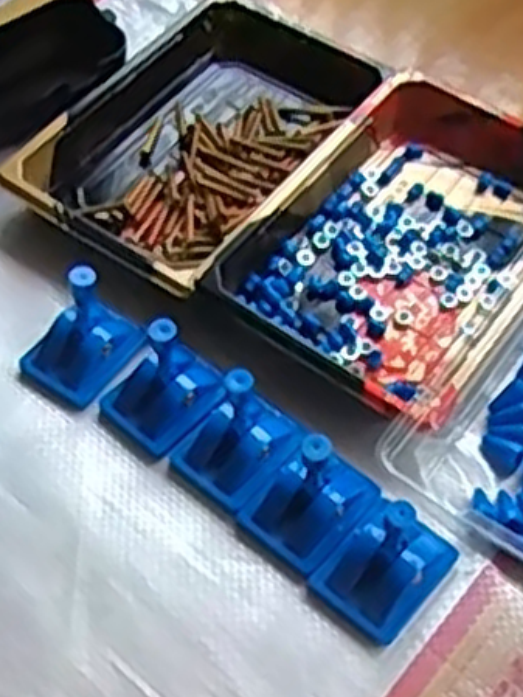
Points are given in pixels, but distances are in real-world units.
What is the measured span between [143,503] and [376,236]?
15.6 cm

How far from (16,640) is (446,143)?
28.6cm

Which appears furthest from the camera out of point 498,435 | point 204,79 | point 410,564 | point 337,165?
point 204,79

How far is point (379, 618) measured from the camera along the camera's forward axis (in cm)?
35.2

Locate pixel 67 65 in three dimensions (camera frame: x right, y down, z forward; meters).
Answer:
(-0.094, -0.136, 0.504)

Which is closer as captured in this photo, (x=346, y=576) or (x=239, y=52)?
(x=346, y=576)

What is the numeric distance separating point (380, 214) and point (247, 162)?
2.65 inches

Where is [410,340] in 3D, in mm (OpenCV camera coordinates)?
(60, -3, 428)

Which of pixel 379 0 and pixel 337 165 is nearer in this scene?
pixel 337 165

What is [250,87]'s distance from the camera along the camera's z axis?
516 millimetres

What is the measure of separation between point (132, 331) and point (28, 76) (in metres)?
0.163

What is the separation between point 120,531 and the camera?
1.228 feet

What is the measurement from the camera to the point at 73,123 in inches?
18.80

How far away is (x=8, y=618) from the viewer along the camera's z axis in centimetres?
35.2

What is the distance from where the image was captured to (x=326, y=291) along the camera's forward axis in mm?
438

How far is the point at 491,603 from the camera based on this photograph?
363 millimetres

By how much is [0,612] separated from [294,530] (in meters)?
0.104

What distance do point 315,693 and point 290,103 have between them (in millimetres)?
281

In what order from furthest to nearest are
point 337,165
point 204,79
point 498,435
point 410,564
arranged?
point 204,79 > point 337,165 > point 498,435 > point 410,564

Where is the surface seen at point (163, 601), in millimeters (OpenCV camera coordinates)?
(-34, 86, 360)

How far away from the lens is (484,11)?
1.811 ft

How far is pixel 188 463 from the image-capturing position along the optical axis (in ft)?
1.274

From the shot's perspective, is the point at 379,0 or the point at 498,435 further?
the point at 379,0
